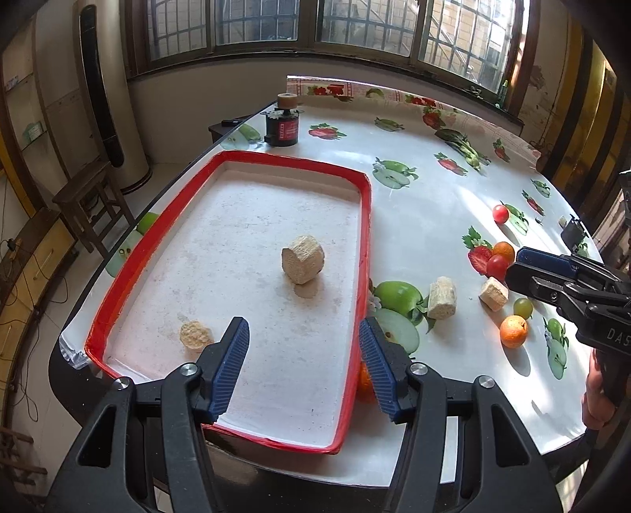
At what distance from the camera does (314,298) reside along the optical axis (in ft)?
0.680

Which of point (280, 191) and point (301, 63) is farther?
point (301, 63)

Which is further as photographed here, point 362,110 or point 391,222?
point 362,110

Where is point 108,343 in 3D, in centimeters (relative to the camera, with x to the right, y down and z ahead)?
(-16.9, 7.4, 15.1)

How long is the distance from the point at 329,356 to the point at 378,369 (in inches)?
3.84

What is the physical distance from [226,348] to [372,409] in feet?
0.424

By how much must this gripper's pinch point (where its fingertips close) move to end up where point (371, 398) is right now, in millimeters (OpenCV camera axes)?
(45, 57, 7)

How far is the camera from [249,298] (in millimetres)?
203

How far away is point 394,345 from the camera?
0.089 metres

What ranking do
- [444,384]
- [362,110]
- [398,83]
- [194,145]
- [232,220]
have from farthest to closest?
[194,145], [398,83], [362,110], [232,220], [444,384]

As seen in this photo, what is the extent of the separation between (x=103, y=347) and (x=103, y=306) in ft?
0.117

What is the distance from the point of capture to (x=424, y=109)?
530mm

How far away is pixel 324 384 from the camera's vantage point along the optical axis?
6.37 inches

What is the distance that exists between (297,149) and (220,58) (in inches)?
53.55

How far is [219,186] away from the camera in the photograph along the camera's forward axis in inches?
11.76

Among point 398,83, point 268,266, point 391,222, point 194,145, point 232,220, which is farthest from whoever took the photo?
point 194,145

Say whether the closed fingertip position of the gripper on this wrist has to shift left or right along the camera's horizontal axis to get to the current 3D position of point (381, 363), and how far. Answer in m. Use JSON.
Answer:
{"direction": "right", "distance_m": 0.029}

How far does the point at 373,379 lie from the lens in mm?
88

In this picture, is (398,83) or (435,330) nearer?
(435,330)

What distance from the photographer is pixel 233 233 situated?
9.74 inches

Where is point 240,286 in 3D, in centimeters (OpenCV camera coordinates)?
(-5.5, 2.4, 20.9)

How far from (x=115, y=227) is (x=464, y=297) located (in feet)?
5.936

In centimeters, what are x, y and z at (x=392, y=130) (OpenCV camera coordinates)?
(21.1, -30.3, 49.0)

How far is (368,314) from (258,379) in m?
0.107

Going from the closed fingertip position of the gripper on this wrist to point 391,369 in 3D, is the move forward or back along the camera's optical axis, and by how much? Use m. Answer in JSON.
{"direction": "back", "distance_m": 0.055}

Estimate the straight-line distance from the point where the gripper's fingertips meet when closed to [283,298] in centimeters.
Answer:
7.6

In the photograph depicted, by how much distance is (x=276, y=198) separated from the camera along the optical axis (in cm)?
28.6
